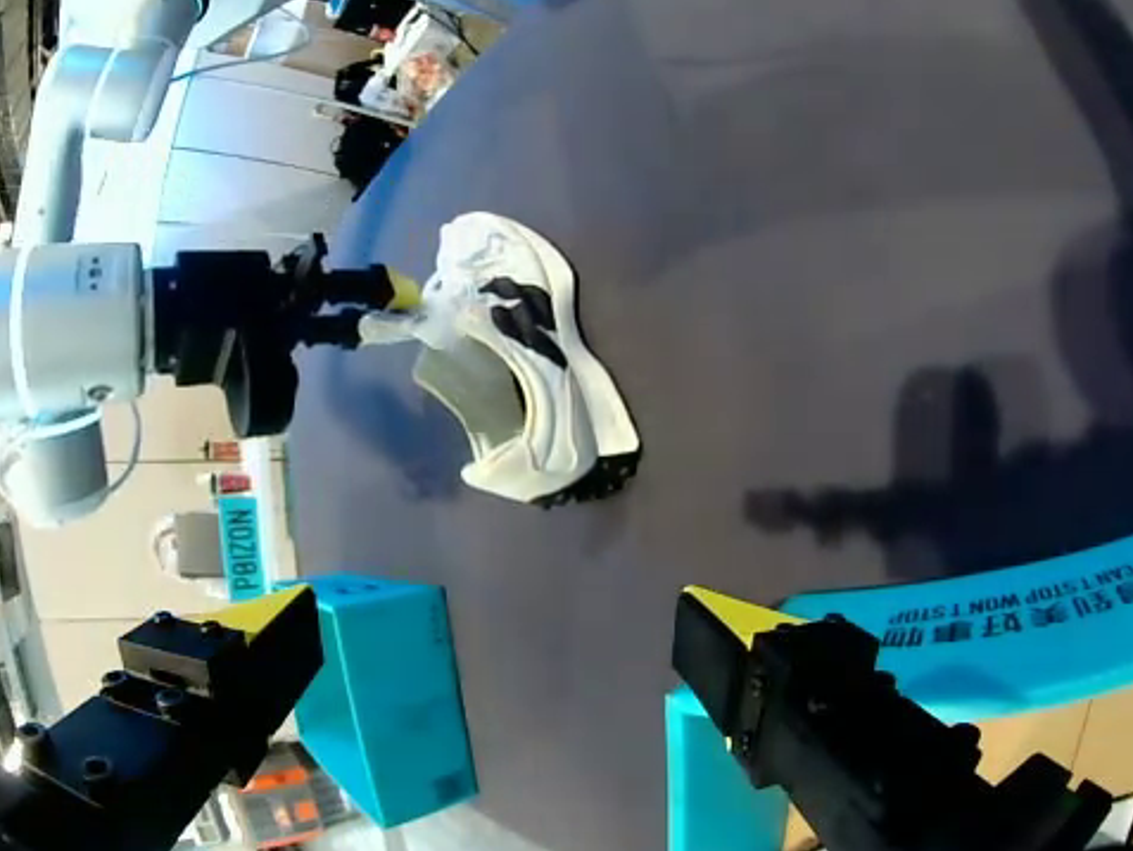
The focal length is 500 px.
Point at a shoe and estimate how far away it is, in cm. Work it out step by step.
Pixel: (490, 322)
Endpoints: (432, 396), (580, 337)
Size in the image = √((580 − 432)² + (396 − 337)²) = 159 px
Real size ≈ 12.3 cm
Distance from the camera = focal length × real size ÷ size in the image = 500 × 12.3 ÷ 159 = 38.7 cm
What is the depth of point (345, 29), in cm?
202.2
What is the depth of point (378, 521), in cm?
71.7
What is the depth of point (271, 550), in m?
1.731
